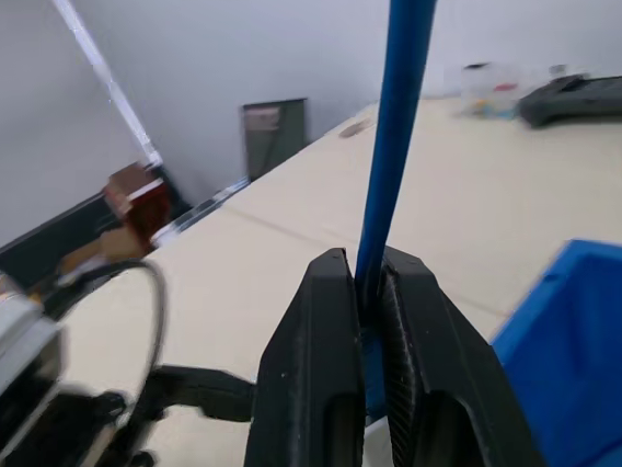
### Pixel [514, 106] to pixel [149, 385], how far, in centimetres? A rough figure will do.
About 59 cm, straight-line.

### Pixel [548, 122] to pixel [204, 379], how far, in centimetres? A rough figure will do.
About 55 cm, straight-line.

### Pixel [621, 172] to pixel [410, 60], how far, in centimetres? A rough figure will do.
About 45 cm, straight-line.

